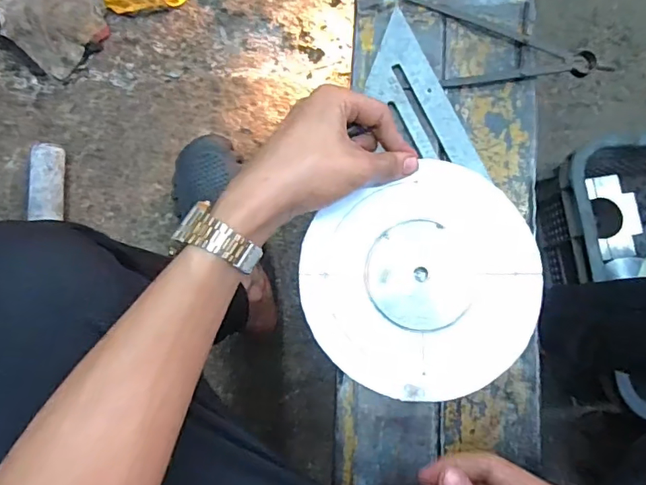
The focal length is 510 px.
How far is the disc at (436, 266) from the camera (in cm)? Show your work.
Endpoints: (298, 286), (544, 286)
True size ≈ 16.8 cm
Size in the image = 544 - 298 = 246 px
Depth = focal length * true size / size in the image = 510 * 16.8 / 246 = 34.8 cm
